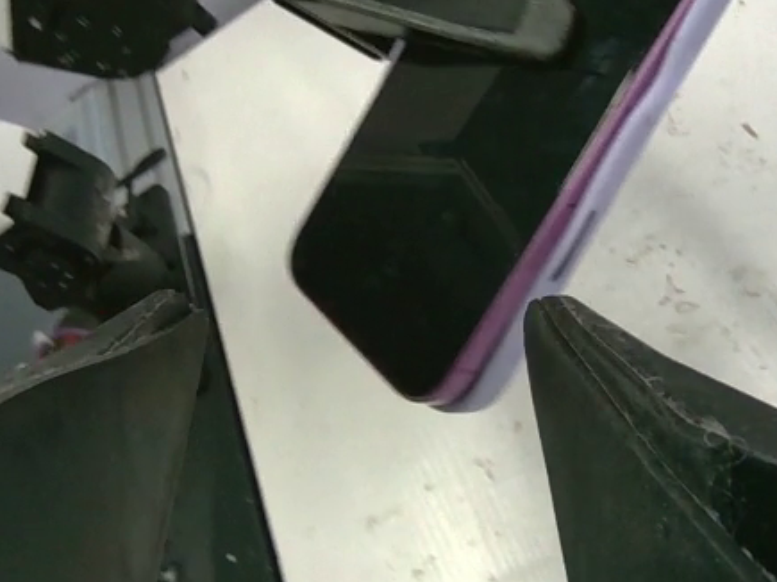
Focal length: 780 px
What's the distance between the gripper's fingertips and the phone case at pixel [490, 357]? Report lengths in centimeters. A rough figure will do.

4

